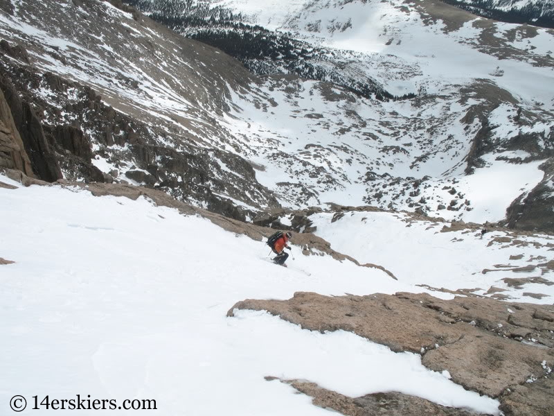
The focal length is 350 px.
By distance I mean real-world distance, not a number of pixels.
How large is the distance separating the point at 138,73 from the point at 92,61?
29.4 feet

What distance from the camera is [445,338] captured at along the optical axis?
5812 millimetres

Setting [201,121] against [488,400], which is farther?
[201,121]

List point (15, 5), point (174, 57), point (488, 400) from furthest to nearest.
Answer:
point (174, 57), point (15, 5), point (488, 400)

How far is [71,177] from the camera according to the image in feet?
64.2

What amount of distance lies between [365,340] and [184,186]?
2626 centimetres

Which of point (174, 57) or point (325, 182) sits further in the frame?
point (174, 57)

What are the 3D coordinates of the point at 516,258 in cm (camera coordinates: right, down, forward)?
(1178, 247, 1747)

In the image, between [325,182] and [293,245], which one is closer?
[293,245]

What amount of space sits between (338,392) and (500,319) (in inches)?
181

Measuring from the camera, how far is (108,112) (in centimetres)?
3039

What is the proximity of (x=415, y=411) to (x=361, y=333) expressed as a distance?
1.67m

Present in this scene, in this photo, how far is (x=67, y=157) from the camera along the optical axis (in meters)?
20.5

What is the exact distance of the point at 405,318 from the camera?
655cm

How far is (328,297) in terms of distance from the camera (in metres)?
7.49

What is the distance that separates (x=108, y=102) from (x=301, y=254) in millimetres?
34287

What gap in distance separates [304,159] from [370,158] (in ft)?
58.2

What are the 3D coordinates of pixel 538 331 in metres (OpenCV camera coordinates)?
(4.89, 2.30, 6.64)

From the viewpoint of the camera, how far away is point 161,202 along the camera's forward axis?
13.6 metres

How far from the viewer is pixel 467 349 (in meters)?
5.51

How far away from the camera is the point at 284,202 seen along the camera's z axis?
52219mm

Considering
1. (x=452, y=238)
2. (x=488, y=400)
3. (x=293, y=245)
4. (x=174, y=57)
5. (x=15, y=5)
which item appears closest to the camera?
(x=488, y=400)

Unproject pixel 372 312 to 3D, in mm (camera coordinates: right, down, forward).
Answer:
(1809, 1965, 6691)
